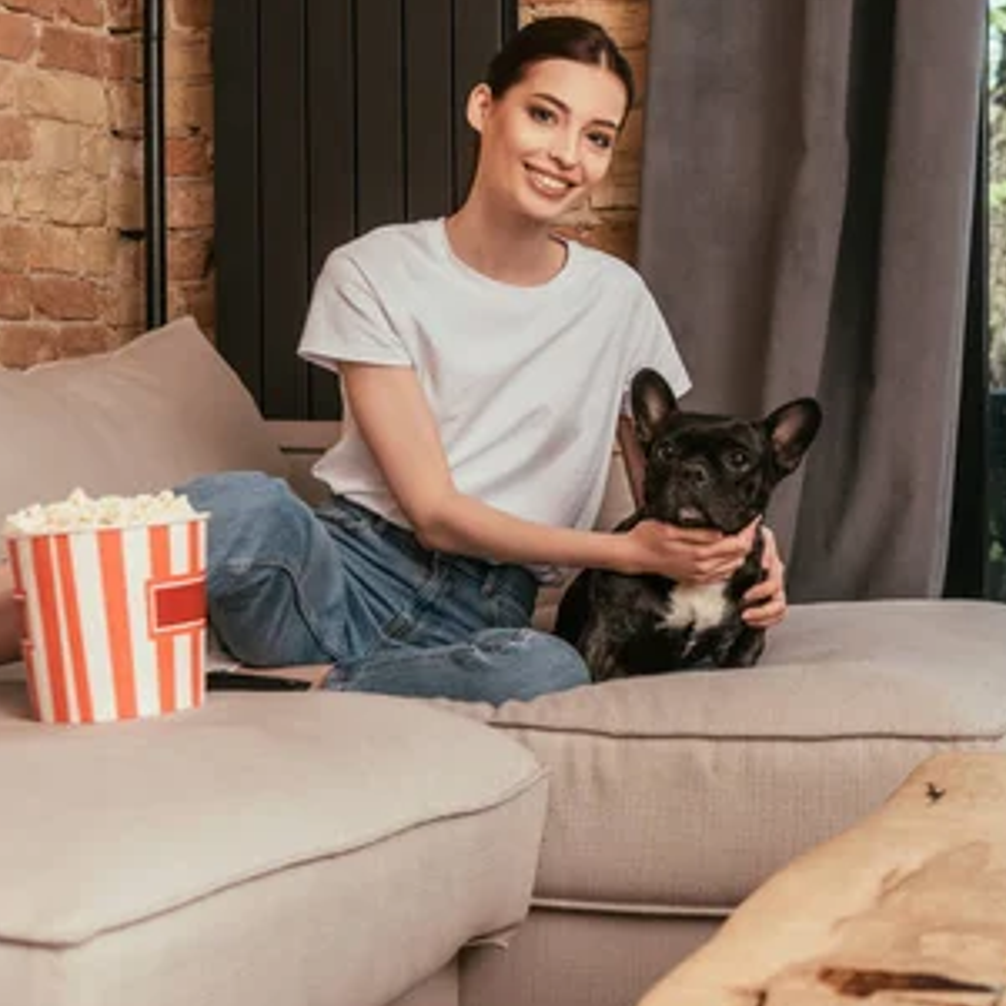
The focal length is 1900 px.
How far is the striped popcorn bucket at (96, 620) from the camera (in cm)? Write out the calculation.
Edges: (106, 528), (106, 723)
Physical size: about 18.4 cm
Apparent size = 723 - 528 = 195 px
Depth = focal length * physical size / apparent size = 1900 * 18.4 / 195 = 179.3 cm
